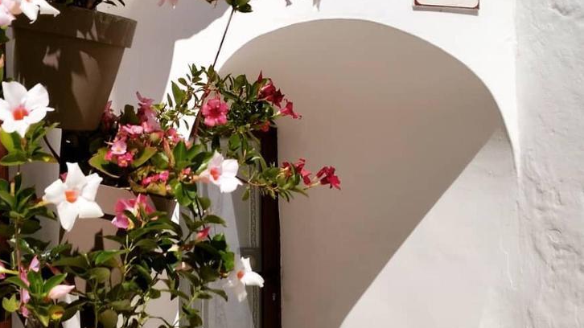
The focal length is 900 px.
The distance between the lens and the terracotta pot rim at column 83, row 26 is 1.44 meters.
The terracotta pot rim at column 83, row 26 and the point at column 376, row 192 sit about 1.67 meters from each other.
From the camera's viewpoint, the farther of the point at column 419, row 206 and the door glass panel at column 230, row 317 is the door glass panel at column 230, row 317.
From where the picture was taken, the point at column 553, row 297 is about 2.27 meters away.
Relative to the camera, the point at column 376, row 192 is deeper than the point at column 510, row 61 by 0.54 meters.
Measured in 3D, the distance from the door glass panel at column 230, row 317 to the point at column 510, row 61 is 1.55 meters.
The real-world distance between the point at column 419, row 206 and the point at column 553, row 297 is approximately 0.58 meters.
